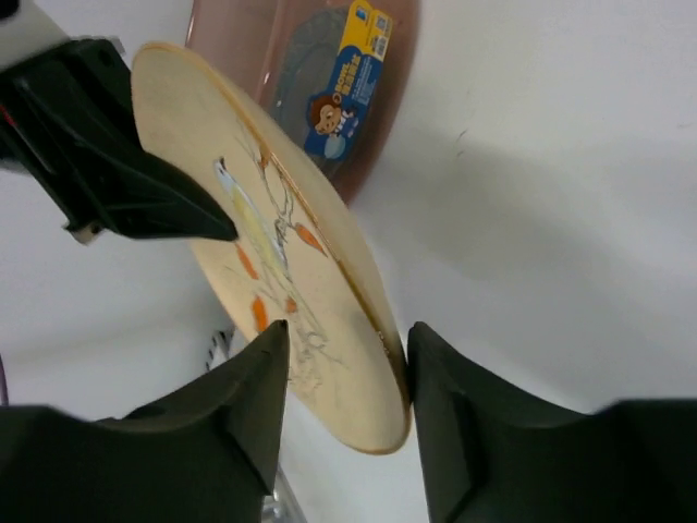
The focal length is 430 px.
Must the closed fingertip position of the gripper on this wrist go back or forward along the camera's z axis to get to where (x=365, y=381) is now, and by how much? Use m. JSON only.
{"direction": "forward", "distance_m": 0.021}

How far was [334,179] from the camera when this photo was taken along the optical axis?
48.7 centimetres

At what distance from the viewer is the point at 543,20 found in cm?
32.1

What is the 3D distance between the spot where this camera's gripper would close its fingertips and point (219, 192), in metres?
0.12

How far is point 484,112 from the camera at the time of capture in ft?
1.18

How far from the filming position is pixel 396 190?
44.2 cm

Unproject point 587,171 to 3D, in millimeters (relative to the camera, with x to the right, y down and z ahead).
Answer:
(154, -64, 284)

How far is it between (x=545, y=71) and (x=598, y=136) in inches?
2.83

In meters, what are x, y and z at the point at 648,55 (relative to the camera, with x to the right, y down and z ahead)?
(0.180, -0.130, 0.261)

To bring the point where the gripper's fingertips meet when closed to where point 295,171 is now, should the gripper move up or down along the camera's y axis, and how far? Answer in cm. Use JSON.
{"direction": "up", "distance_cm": 5.3}

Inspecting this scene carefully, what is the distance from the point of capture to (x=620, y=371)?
0.26 m

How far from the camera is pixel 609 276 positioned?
267mm

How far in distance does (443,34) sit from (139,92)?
0.31 m

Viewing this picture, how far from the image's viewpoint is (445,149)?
39.1cm

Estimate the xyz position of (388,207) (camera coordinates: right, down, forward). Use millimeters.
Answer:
(33, -62, 451)

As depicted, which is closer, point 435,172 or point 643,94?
point 643,94

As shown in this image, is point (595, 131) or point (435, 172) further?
point (435, 172)

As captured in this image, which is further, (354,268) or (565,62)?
(565,62)

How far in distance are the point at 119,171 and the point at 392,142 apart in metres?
0.29

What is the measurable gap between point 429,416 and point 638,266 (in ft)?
0.70

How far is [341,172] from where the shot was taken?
48.2cm

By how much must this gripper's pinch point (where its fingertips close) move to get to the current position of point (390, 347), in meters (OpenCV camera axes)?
(0.014, 0.005, -0.009)

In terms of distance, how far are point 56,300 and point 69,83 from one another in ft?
2.00

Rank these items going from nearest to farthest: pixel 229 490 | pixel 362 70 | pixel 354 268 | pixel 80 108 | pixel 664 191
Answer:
pixel 229 490, pixel 354 268, pixel 80 108, pixel 664 191, pixel 362 70

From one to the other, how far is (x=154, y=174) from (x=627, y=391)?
0.30m

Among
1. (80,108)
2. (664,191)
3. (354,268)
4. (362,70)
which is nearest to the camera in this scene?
(354,268)

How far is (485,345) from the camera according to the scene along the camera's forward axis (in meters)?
0.34
